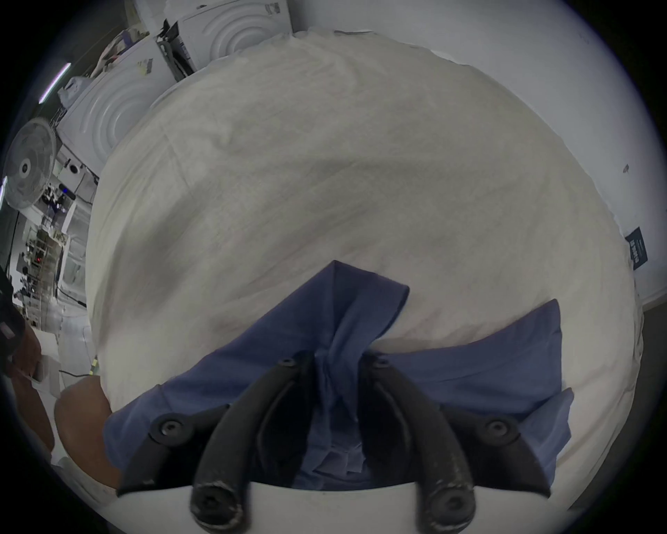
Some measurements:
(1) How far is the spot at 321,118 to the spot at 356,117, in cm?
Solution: ~3.6 cm
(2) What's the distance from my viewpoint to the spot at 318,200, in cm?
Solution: ~13.9 cm
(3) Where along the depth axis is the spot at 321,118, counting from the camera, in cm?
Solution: ~17.0 cm
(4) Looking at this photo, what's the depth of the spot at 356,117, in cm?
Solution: ~16.7 cm
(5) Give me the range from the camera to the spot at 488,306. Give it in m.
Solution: ~0.109 m
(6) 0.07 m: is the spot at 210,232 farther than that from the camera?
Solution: yep
